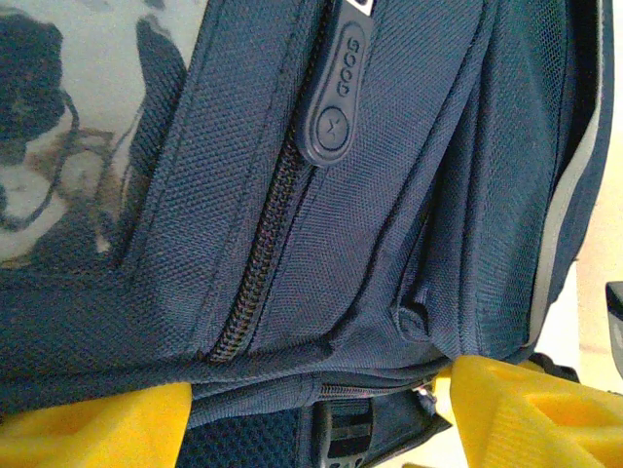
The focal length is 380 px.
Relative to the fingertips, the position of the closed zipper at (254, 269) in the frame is higher.
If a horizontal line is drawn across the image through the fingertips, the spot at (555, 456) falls below it.
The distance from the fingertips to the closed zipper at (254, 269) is 31 millimetres.
